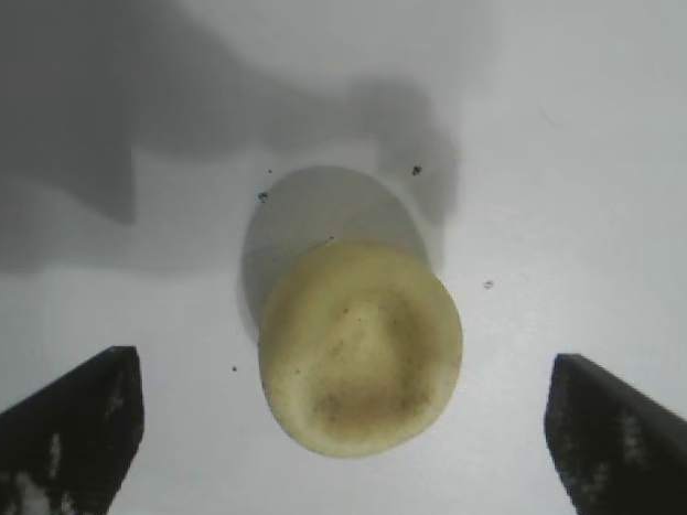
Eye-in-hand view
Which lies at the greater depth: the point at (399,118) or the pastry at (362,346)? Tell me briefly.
Looks like the point at (399,118).
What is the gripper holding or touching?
Nothing
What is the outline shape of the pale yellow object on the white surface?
It is roughly round.
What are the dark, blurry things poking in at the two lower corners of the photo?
The gripper's fingers
